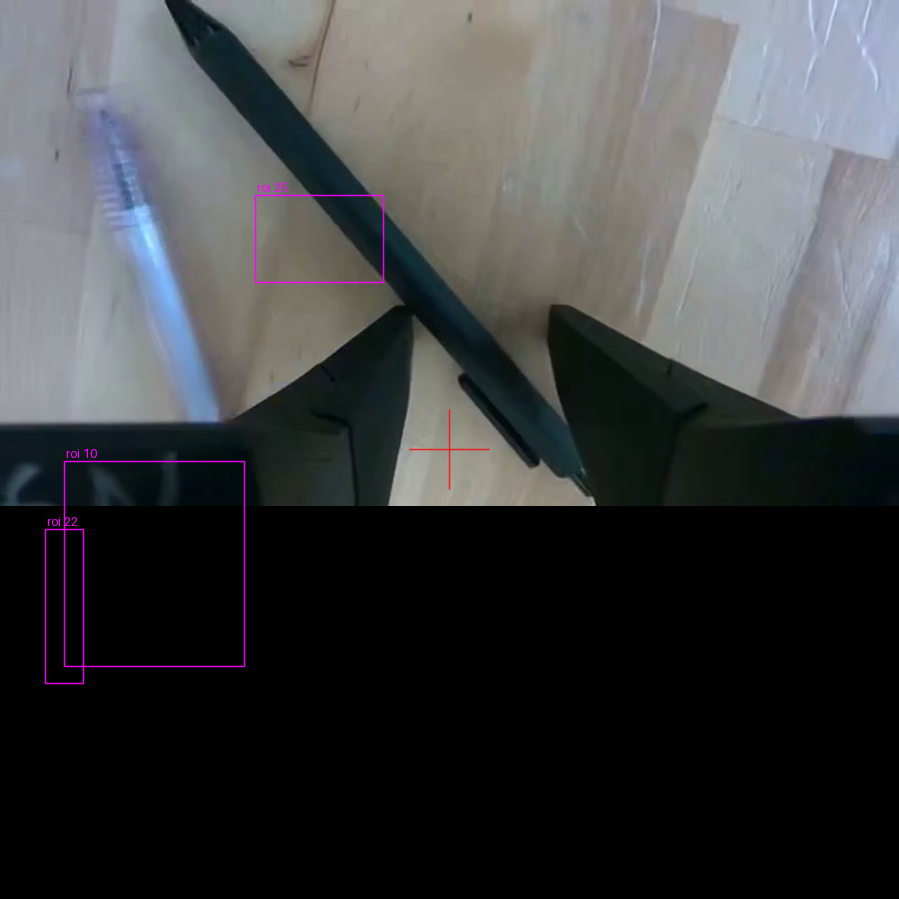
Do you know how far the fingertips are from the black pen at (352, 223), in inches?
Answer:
Close to 1.6 inches.
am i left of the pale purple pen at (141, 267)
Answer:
No
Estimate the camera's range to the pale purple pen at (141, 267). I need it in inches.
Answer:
It's roughly 4.2 inches from the lens.
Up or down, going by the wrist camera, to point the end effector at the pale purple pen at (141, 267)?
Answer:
Nudge it up.
